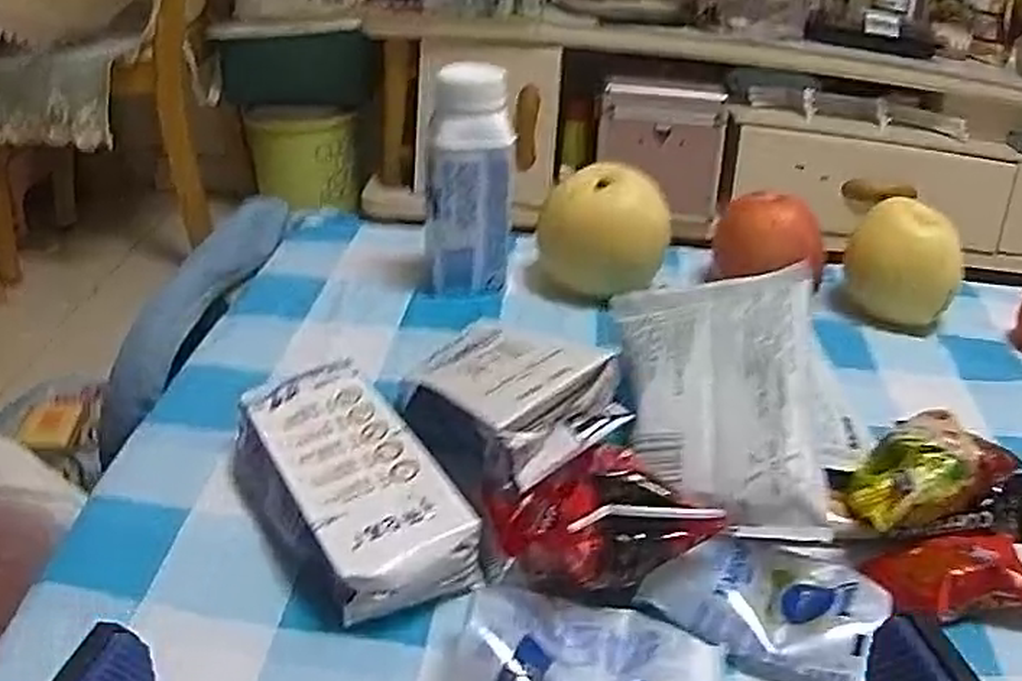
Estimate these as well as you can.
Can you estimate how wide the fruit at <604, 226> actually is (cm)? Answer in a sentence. The real width of the fruit at <604, 226> is roughly 8.0 centimetres.
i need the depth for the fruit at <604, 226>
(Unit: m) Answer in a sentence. Looking through the camera, the fruit at <604, 226> is about 0.510 metres away.
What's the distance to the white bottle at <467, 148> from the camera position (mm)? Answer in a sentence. The white bottle at <467, 148> appears at a camera distance of 486 millimetres.
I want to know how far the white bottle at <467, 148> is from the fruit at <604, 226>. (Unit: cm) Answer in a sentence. Taking depth into account, the white bottle at <467, 148> and the fruit at <604, 226> are 9.2 centimetres apart.
